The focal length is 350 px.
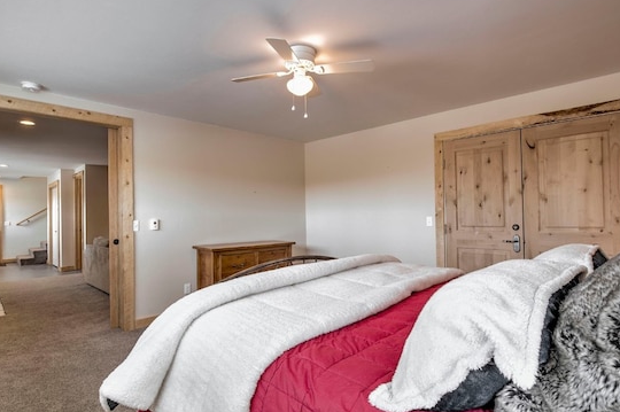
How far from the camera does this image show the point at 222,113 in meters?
3.93

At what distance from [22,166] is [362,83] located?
26.9 feet

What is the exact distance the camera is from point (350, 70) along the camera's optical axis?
2341 millimetres

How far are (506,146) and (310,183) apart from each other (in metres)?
2.82

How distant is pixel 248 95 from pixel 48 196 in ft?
27.7

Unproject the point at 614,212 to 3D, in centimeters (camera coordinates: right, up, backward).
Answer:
(262, -6, -308)

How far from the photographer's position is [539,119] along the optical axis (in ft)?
11.2

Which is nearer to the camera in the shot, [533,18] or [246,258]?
[533,18]

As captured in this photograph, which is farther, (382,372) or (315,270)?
(315,270)

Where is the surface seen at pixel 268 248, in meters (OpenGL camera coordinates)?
(-0.54, -0.54, -4.48)

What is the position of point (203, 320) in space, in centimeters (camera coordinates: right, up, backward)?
(-45, -49, -147)

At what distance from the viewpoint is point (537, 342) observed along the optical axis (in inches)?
32.0

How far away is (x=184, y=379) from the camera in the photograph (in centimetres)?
136

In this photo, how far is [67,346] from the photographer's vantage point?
125 inches

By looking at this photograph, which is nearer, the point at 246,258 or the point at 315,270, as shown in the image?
the point at 315,270

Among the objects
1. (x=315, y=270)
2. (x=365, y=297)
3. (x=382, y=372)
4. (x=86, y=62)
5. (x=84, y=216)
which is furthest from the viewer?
(x=84, y=216)

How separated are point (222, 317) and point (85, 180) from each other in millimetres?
7141

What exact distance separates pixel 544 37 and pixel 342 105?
1.82 m

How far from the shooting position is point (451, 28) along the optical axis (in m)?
2.22

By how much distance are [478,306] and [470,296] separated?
4 cm

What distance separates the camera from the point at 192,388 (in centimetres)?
133

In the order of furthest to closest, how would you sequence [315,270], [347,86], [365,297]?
[347,86], [315,270], [365,297]

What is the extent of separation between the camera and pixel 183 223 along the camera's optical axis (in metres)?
4.14
